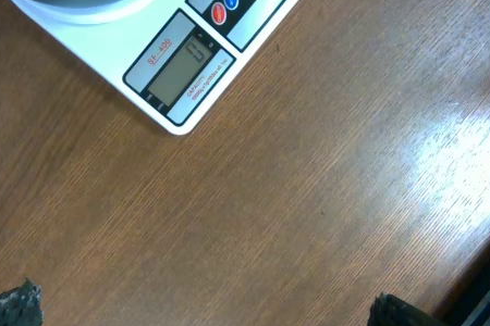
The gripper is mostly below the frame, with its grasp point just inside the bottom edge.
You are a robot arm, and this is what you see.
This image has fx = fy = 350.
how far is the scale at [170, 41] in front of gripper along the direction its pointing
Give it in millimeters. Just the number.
207
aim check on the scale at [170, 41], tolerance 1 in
no
